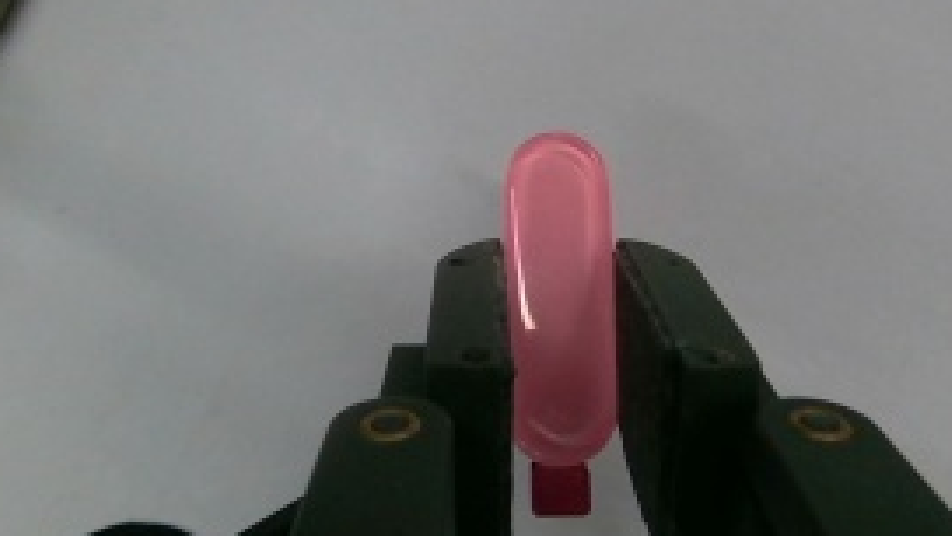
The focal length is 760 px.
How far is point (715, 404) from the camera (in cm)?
7.4
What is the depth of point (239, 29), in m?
0.144
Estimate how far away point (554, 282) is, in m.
0.088
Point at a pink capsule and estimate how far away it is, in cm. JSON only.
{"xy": [558, 211], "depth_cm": 9.0}
